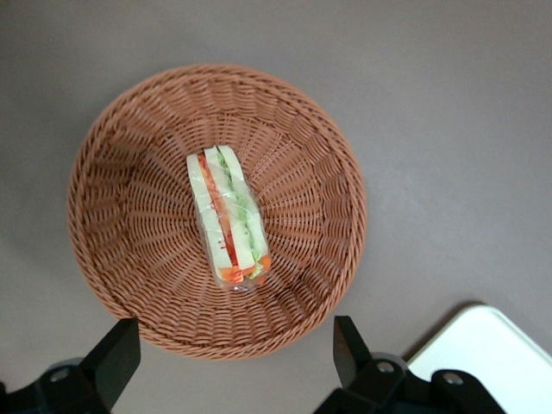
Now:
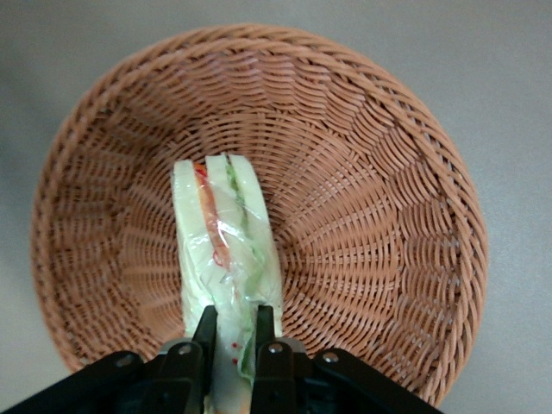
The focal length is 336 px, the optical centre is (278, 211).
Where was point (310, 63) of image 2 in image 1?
[240, 83]
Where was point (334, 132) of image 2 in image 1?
[263, 123]
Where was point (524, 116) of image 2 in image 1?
[376, 96]
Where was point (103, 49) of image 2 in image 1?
[89, 87]
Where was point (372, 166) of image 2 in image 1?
[291, 141]
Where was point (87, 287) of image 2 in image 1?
[112, 258]
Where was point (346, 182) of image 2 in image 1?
[277, 153]
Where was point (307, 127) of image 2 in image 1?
[246, 122]
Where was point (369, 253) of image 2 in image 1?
[300, 196]
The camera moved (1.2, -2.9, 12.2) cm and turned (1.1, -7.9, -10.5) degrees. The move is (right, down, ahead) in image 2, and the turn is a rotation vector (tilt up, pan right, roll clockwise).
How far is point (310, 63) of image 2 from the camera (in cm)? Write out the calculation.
In image 1: (240, 83)
Lens distortion: small
Corrected for the turn = (240, 83) rotated by (-1.1, 7.9, 10.5) degrees = (309, 90)
Parallax in y = 90 - 63 = 27 px
Pixels from centre = 90 - 211 = -121 px
Depth = (focal length · move down - pixels from centre · move ahead) / parallax = (336 · (-2.9) - (-121) · 12.2) / 27 = (-974.4 - (-1476.2)) / 27 = 501.8 / 27 = 18.6 cm
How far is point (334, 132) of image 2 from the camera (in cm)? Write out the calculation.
In image 1: (263, 123)
Lens distortion: small
Corrected for the turn = (263, 123) rotated by (-1.1, 7.9, 10.5) degrees = (325, 132)
Parallax in x = 325 - 334 = -9 px, too small to triangulate
Estimated depth ≈ 23.2 cm
